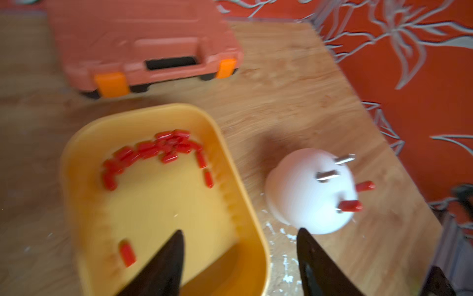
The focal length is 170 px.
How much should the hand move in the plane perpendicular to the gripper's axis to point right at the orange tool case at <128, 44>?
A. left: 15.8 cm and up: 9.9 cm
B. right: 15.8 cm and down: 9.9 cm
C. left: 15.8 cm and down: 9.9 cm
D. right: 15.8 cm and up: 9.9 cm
A. left: 15.8 cm and up: 9.9 cm
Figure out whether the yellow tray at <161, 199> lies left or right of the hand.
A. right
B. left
B. left
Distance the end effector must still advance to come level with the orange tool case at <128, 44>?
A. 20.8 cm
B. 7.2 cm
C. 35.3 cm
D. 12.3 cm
A. 20.8 cm
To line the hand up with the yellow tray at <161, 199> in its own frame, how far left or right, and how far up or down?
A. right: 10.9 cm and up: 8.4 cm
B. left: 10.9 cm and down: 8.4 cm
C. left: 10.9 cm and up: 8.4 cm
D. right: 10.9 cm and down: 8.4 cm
B. left: 10.9 cm and down: 8.4 cm
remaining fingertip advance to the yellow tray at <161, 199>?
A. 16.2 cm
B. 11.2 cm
B. 11.2 cm
